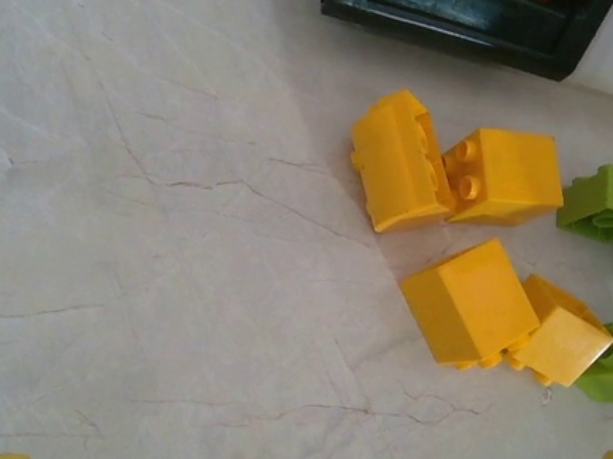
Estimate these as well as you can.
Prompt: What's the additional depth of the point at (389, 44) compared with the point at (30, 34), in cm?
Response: 5.3 centimetres.

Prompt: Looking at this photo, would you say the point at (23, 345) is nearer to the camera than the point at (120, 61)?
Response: Yes.

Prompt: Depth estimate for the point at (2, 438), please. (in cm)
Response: 17.2 centimetres.

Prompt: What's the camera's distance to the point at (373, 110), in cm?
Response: 22.1 centimetres.

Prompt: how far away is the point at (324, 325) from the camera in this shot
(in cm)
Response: 21.7 centimetres.

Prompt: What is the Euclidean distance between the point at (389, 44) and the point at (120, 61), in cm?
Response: 12.1 centimetres.

